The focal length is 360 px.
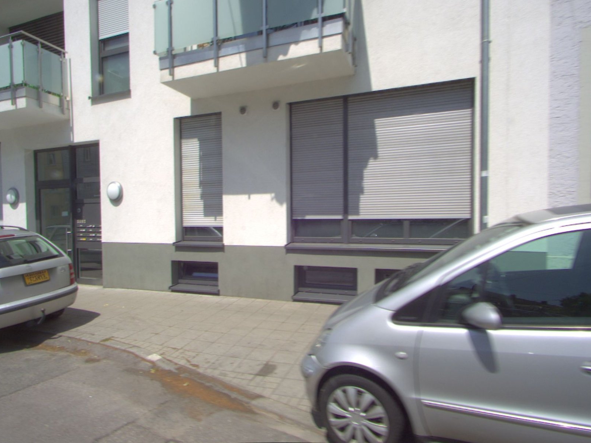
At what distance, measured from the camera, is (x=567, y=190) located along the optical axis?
498 cm

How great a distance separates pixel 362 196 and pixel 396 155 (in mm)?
815

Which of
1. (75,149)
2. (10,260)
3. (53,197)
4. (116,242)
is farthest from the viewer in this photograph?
(53,197)

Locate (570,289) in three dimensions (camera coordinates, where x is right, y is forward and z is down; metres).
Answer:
(2.30, 3.13, 0.55)

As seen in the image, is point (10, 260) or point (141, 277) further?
point (141, 277)

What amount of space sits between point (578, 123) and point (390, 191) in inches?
98.2

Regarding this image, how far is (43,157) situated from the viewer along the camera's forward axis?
889 centimetres

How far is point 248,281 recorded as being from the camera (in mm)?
6490

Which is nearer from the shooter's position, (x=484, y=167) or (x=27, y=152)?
(x=484, y=167)

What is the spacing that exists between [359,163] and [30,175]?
26.0 feet

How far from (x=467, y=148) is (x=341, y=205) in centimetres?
203

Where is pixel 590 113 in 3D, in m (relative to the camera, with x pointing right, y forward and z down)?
(3.80, 4.87, -1.34)

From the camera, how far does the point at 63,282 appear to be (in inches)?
197

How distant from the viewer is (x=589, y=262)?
2950 millimetres

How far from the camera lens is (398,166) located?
5.82 metres

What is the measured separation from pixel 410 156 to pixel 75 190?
7321 mm

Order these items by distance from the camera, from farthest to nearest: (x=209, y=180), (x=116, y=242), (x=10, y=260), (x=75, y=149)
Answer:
(x=75, y=149)
(x=116, y=242)
(x=209, y=180)
(x=10, y=260)

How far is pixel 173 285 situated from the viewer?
7.11 metres

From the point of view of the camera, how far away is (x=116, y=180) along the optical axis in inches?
297

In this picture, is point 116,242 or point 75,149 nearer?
point 116,242

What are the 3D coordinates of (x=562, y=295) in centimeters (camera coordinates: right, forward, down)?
(224, 312, 60)

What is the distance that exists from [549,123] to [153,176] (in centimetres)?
663

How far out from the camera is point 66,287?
16.6 ft
